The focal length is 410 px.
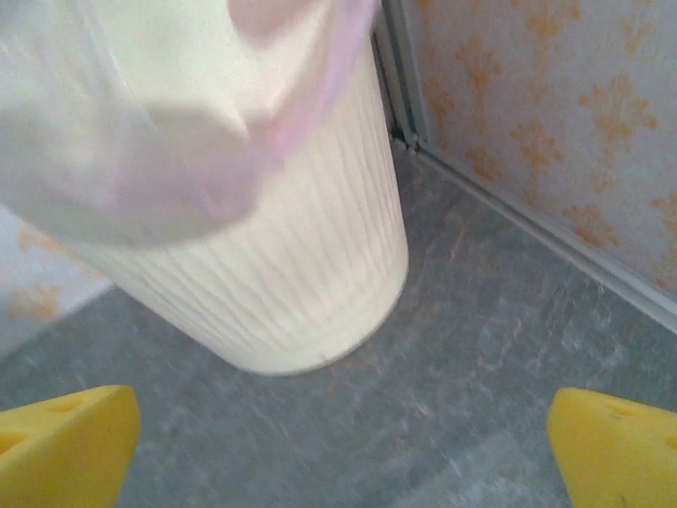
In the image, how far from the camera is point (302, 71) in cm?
17.3

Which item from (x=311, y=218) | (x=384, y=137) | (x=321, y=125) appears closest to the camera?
(x=321, y=125)

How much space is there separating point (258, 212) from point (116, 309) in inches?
13.61

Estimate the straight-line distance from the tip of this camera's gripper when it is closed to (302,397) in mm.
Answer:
252

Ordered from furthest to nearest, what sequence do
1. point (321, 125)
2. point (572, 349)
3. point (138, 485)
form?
point (138, 485) → point (572, 349) → point (321, 125)

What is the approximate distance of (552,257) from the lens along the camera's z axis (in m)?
0.343

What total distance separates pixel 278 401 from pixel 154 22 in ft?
0.920

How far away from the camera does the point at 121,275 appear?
23.3cm

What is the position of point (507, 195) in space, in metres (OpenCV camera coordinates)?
(0.179, -0.060, 0.448)

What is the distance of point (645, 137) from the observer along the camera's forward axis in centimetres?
27.9

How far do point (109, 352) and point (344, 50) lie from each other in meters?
0.393

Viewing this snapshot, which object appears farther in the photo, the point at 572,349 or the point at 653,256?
the point at 653,256

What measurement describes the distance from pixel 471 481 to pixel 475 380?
2.61 inches

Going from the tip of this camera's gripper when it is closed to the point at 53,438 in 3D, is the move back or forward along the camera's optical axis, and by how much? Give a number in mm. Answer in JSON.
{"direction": "back", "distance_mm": 25}

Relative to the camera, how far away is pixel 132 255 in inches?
8.28

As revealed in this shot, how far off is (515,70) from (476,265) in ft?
0.546

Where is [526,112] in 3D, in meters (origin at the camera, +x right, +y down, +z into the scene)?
(0.161, -0.121, 0.362)

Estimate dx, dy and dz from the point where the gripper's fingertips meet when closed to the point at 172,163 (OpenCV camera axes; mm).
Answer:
(-68, -70, 71)

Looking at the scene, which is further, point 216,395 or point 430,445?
point 216,395

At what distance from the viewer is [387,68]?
1.565 ft

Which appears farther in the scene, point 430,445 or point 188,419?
point 188,419

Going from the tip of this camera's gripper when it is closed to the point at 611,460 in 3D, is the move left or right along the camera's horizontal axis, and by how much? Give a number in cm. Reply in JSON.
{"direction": "right", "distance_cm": 4.7}

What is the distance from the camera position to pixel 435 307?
0.345 m

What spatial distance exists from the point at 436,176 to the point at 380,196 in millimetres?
191

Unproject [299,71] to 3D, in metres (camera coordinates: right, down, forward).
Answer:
(-0.018, -0.075, 0.173)

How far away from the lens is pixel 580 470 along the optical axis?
0.082m

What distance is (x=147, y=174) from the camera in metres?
0.165
